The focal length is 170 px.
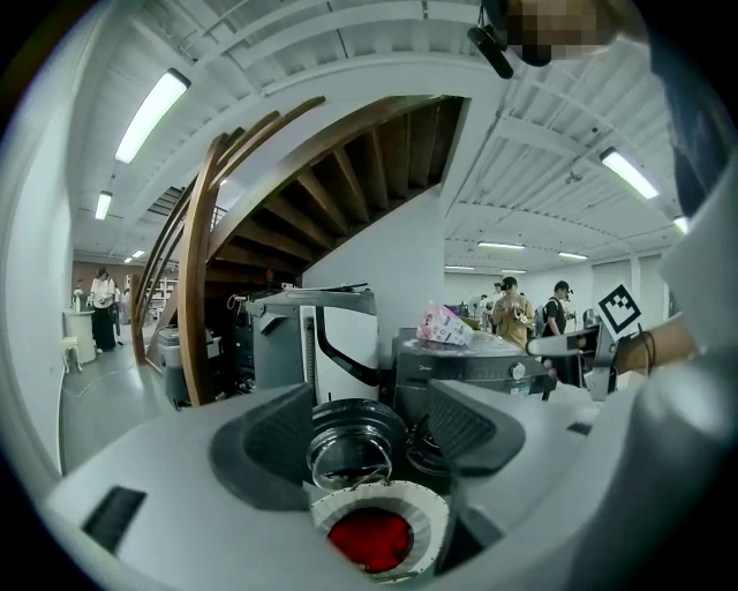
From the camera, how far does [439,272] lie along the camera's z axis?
78.72 inches

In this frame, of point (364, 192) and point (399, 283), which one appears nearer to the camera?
point (364, 192)

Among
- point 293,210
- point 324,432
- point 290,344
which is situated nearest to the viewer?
point 324,432

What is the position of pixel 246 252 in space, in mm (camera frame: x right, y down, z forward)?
(-1061, -390, 1281)

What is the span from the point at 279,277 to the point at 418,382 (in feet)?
6.397

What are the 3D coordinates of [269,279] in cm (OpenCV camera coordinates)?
(-95.6, -16.8, 150.9)

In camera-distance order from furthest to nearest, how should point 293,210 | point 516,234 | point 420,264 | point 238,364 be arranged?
1. point 516,234
2. point 420,264
3. point 238,364
4. point 293,210

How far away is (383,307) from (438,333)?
50.07 inches

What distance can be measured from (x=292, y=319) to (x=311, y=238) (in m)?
1.110

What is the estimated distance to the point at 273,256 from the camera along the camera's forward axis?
5.377 ft

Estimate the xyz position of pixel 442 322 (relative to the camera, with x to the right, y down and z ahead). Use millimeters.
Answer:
(345, 120, 791)

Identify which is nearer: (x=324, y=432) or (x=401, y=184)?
(x=324, y=432)

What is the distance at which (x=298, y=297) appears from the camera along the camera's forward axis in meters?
0.796

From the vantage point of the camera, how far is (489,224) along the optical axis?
9.419 feet

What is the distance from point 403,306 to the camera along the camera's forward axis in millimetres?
2025

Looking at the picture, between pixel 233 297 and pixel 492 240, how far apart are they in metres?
4.932

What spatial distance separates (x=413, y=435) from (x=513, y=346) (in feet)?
1.943

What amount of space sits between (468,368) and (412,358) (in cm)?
21.8

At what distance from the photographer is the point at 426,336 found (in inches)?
32.13

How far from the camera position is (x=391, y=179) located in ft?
4.999

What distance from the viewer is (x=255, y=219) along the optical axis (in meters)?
1.093

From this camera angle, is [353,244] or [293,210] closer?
[293,210]

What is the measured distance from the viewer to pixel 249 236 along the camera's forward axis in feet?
3.521
